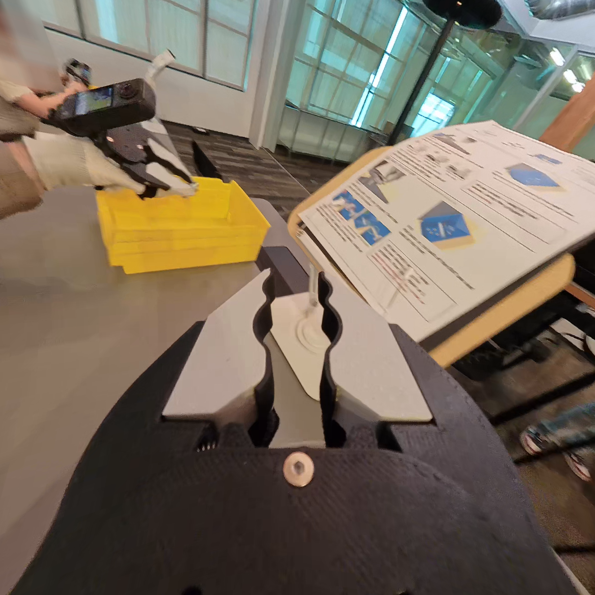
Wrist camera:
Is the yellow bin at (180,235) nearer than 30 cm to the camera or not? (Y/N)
N.
